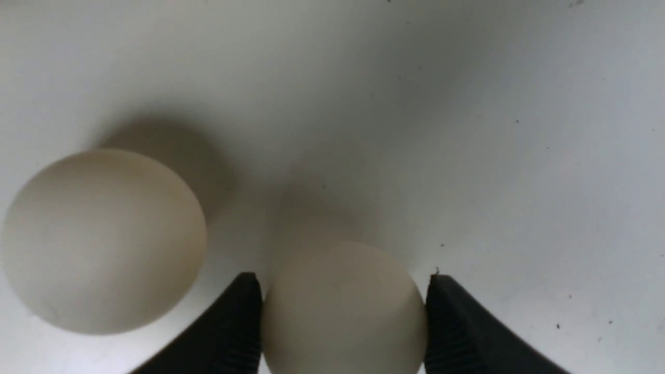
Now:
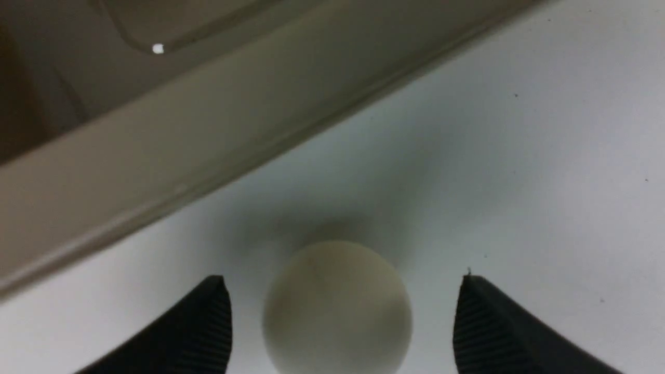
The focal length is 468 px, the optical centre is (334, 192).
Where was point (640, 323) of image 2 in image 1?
[486, 271]
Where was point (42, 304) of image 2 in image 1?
out of view
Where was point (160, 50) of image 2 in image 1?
out of view
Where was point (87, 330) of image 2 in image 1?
out of view
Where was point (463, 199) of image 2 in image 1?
[311, 113]
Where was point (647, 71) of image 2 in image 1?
out of view
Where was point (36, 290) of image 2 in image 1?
out of view
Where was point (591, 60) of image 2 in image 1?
out of view
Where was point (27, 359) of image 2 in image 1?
out of view
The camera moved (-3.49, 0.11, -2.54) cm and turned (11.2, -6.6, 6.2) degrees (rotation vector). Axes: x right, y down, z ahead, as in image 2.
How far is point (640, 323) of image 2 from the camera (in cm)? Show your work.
Same point in image 1: (486, 271)
Lens distortion: small
With the camera's turn undone = (486, 271) rotated by (-11.2, 6.6, -6.2) degrees = (572, 354)
Disparity in x = 572 - 640 = -68 px
Pixels from centre = 572 - 334 = 238 px
Depth = (focal length * move right - pixels from centre * move ahead) / disparity = (468 * (-3.49) - 238 * (-2.54)) / (-68) = (-1633.32 - (-604.52)) / (-68) = -1028.8 / (-68) = 15.1 cm
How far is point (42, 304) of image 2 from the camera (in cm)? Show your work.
Same point in image 1: out of view, so can't triangulate
Estimated depth ~ 14.3 cm
